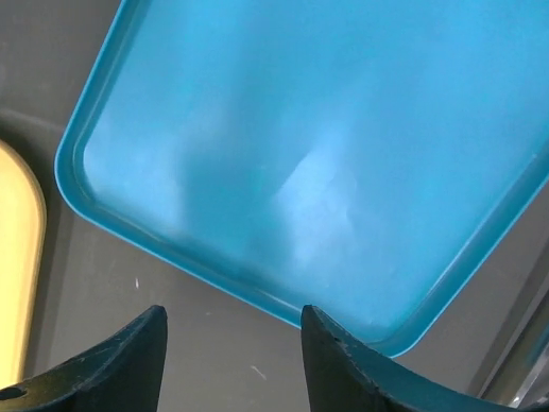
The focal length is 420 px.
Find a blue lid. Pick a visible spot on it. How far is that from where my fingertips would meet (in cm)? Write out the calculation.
Where the fingertips would meet: at (233, 315), depth ≈ 14.9 cm
Blue lid: at (337, 154), depth ≈ 18.2 cm
Forward = object depth − fingertip depth = 18.2 − 14.9 = 3.3 cm
Right of the fingertips ≈ 4.4 cm
Down from the fingertips ≈ -6.6 cm
Distance = √(forward² + right² + down²) = √(3.3² + 4.4² + (-6.6)²) = 8.6 cm
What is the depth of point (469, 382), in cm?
22.4
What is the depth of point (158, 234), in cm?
19.1
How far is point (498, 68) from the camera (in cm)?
17.3
